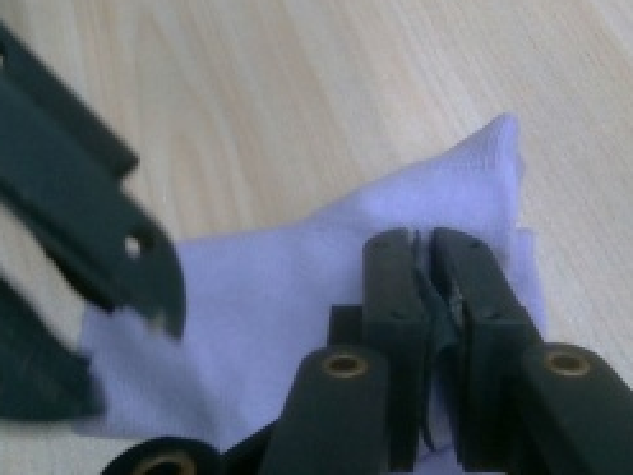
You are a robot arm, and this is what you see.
- quick q: point (103, 218) under 8 centimetres from the cam? Write 1 for yes and 0 for no.
= 1
- For point (238, 26) and point (220, 218), which is farther from the camera?
= point (238, 26)
- Which has the larger depth value, point (394, 297) or point (621, 54)?
= point (621, 54)
- How far apart are point (621, 54) and point (238, 26) in real space, point to point? (Unit: cm) Leave out the unit.
= 11.2
- How far does the camera sit from point (236, 356)? (Unit: cm) Leave out the unit.
= 11.3
- depth from camera for point (407, 116)
(Unit: cm) Leave out the unit.
= 15.0
